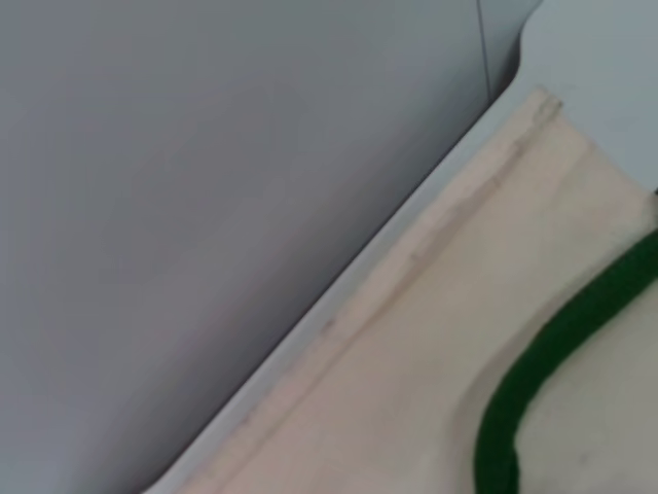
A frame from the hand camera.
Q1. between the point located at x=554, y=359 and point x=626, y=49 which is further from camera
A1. point x=626, y=49

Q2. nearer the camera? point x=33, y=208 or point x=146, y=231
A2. point x=33, y=208

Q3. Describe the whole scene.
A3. A smooth grey surface fills the upper left of the photo, with a pale edge running diagonally beside it. On the lower right is a cream, fabric-like material with a seam or fold along its edge. A thick, dark green cord-like item curves across it at the right.

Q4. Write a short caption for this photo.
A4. Green cord on cream fabric

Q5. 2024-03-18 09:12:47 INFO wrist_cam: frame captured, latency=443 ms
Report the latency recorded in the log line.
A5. The recorded latency is 443 ms.

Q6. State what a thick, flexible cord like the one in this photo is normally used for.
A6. A cord like this is normally used for tying, hanging or carrying things.

